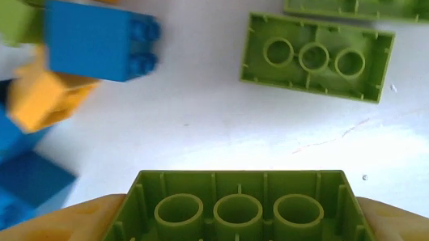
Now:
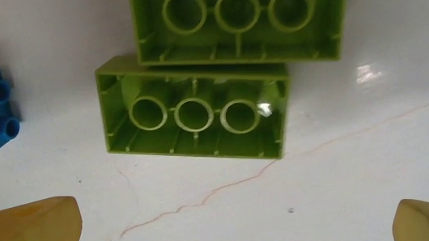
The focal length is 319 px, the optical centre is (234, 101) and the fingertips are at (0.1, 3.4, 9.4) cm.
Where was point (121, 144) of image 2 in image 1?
[250, 76]
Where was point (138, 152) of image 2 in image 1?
[263, 83]
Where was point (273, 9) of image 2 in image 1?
out of view
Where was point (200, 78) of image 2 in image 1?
[327, 26]
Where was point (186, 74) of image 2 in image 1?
[317, 22]
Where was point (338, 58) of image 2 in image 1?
out of view
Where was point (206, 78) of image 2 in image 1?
[331, 27]
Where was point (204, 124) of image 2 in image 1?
[321, 66]
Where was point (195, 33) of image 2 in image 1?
out of view
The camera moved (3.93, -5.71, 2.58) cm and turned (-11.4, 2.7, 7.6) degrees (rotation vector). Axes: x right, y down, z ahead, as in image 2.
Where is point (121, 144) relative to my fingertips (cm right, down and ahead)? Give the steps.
Match in image 1: (250, 76)
Lens distortion: small
With the camera's turn undone = (250, 76) rotated by (11.4, -2.7, -7.6) degrees = (227, 9)
Parallax in y = 9 − 144 = -135 px
Pixels from centre = 9 − 101 = -92 px
Depth = (focal length × move down − pixels from centre × move ahead) ÷ parallax = (319 × (-5.71) − (-92) × 2.58) ÷ (-135) = (-1821.49 − (-237.36)) ÷ (-135) = -1584.13 ÷ (-135) = 11.7 cm
Right of the camera = (x − centre x) × depth ÷ focal length = (121 − 234) × 11.7 ÷ 319 = -4.1 cm
Down from the camera = (y − centre y) × depth ÷ focal length = (144 − 101) × 11.7 ÷ 319 = 1.6 cm
Offset = (right, down, depth) − fingertips = (-4.1, 1.6, 11.7) − (0.1, 3.4, 9.4) = (-4.2, -1.8, 2.3) cm
Would closing now pinch that exact spot? no
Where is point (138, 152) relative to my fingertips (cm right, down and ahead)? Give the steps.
Match in image 1: (263, 83)
Lens distortion: small
With the camera's turn undone = (263, 83) rotated by (11.4, -2.7, -7.6) degrees = (242, 15)
Parallax in y = 15 − 152 = -137 px
Pixels from centre = 15 − 101 = -86 px
Depth = (focal length × move down − pixels from centre × move ahead) ÷ parallax = (319 × (-5.71) − (-86) × 2.58) ÷ (-137) = (-1821.49 − (-221.88)) ÷ (-137) = -1599.61 ÷ (-137) = 11.7 cm
Right of the camera = (x − centre x) × depth ÷ focal length = (138 − 234) × 11.7 ÷ 319 = -3.5 cm
Down from the camera = (y − centre y) × depth ÷ focal length = (152 − 101) × 11.7 ÷ 319 = 1.9 cm
Offset = (right, down, depth) − fingertips = (-3.5, 1.9, 11.7) − (0.1, 3.4, 9.4) = (-3.6, -1.5, 2.3) cm
Would closing now pinch that exact spot? no
